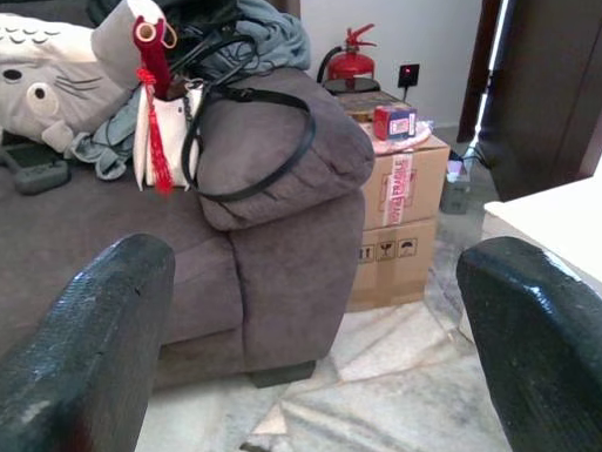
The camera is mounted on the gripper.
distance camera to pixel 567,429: 0.07 metres.
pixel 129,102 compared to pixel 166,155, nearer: Pixel 166,155.
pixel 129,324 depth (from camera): 0.07 metres.
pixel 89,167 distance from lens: 0.89 metres.
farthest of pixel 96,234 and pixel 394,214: Pixel 394,214.
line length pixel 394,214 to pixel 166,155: 0.54 metres.
